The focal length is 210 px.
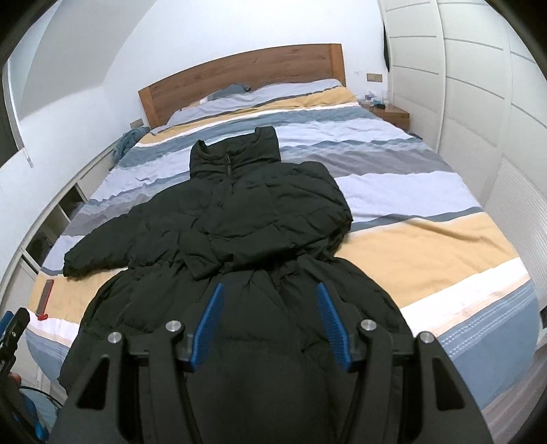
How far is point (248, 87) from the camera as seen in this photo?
4.834 feet

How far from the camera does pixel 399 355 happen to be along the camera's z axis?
60 millimetres

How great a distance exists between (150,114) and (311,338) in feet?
7.13

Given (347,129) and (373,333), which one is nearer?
(373,333)

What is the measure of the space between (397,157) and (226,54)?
5.244 feet

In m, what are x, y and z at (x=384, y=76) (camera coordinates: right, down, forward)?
(1.047, -1.414, 1.353)

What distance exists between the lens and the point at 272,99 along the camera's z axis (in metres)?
1.29

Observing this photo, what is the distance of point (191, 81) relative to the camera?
4.582 feet

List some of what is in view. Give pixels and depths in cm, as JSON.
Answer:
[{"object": "coat", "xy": [239, 222], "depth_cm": 34.1}, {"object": "chest", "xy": [274, 205], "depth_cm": 34.9}]

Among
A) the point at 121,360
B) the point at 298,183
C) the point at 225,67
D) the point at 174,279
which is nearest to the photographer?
the point at 121,360

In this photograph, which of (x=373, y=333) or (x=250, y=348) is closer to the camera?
(x=373, y=333)

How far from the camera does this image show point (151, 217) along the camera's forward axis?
49.6 centimetres

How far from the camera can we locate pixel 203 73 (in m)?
1.36

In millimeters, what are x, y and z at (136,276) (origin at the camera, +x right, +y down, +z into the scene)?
(-267, 96, 347)

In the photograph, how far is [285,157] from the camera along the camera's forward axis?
665mm

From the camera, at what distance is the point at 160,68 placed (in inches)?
49.66

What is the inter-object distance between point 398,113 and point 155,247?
5.942 ft

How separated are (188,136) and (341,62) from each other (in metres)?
1.38
